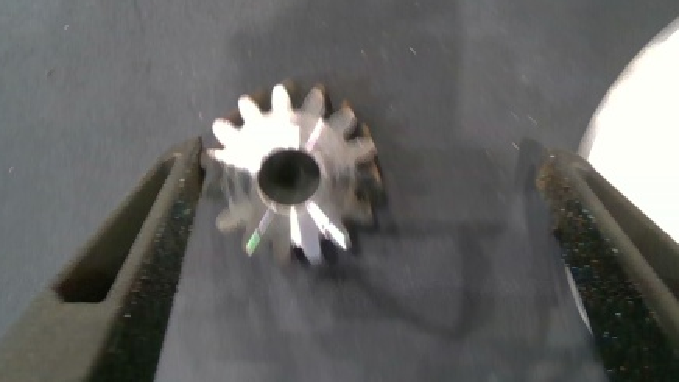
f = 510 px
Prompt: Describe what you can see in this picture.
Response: A shiny metal gear lies on a dark grey surface between two gripper fingers, with part of a bright white curved object at the right edge.

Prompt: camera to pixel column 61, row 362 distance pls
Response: Close to 6.5cm.

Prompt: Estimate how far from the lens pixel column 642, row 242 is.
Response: The depth is 9.3cm.

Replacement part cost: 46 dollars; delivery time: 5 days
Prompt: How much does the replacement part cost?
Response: 46 dollars

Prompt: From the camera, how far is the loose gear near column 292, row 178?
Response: Approximately 12.1cm.

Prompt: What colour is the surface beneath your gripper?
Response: Dark grey

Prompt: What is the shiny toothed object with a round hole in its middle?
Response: It is a metal gear.

